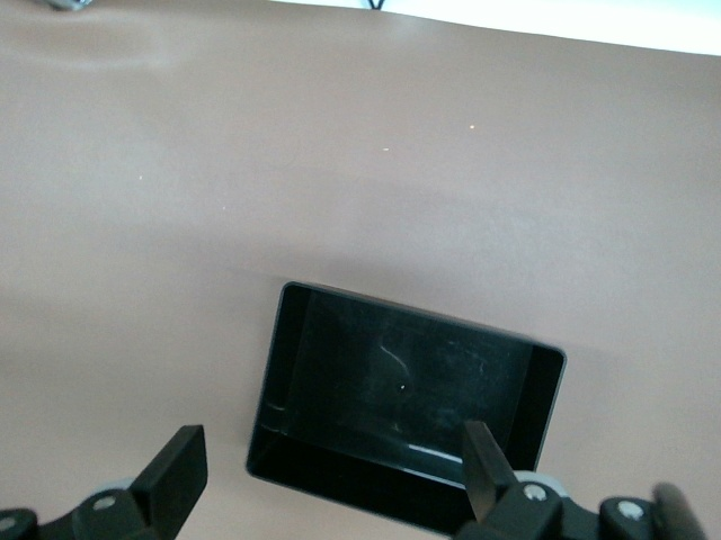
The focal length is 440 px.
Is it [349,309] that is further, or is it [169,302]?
[169,302]

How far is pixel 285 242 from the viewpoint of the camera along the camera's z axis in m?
0.60

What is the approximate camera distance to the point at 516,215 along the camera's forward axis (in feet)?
1.82

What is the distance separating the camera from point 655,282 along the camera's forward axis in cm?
53.4

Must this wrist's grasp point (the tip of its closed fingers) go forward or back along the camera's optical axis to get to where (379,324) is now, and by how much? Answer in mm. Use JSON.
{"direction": "forward", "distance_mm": 424}

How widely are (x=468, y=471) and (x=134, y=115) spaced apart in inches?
26.84

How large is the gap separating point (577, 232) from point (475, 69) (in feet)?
0.80

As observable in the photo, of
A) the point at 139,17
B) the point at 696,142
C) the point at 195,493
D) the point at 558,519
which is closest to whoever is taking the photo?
the point at 558,519

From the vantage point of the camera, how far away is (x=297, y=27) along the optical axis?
23.24 inches

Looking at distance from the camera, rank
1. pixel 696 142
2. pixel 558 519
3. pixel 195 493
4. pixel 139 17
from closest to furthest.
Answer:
pixel 558 519 → pixel 195 493 → pixel 696 142 → pixel 139 17

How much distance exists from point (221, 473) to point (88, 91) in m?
0.60

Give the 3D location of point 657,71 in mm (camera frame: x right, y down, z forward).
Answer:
(357, -244, 524)

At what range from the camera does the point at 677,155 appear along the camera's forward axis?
1.719 feet

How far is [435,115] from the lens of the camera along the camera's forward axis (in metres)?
0.57

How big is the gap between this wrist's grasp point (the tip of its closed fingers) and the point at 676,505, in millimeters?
144

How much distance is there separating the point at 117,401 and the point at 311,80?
0.55 meters

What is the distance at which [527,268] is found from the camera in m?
0.56

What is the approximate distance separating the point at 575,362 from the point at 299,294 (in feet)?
1.19

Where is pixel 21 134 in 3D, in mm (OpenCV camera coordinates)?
(-521, -210, 659)

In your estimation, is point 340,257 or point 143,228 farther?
point 143,228

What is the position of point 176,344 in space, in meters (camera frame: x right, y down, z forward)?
(-0.274, 0.107, 0.635)

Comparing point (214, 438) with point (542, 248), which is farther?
point (214, 438)

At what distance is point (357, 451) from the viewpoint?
1.981ft

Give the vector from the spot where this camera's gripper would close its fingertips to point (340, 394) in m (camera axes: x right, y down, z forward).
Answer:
(-0.020, 0.110, 0.439)

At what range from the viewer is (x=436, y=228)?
0.57 meters

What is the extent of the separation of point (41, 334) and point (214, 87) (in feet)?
1.52

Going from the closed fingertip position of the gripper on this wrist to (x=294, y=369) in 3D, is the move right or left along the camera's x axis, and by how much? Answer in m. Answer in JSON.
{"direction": "left", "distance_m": 0.085}
